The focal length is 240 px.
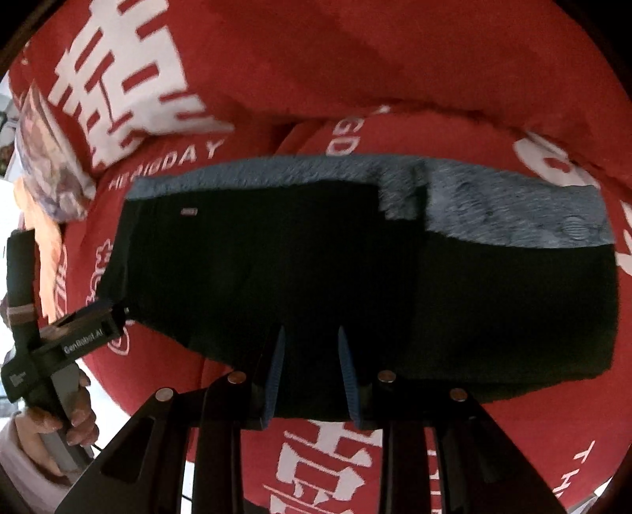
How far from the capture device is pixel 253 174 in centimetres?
20.8

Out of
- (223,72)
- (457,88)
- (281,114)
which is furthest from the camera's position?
(281,114)

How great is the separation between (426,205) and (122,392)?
435 millimetres

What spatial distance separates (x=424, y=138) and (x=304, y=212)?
5.59 inches

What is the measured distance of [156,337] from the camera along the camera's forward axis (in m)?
0.241

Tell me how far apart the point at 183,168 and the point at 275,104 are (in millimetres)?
158

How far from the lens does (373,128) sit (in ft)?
0.707

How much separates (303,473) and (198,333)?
16.5 centimetres

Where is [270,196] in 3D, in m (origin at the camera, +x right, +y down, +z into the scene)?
(-0.035, -0.064, 0.205)

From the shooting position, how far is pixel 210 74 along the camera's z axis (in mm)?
165

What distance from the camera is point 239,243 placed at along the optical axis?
215 millimetres

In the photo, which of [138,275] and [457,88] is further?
[138,275]

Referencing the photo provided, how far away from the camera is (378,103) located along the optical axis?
20.9 centimetres

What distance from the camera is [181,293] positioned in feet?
0.720

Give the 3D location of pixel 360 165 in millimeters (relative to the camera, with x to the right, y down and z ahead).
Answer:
(39, -81, 175)

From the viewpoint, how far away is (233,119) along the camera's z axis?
9.59 inches

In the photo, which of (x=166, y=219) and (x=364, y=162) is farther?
(x=166, y=219)
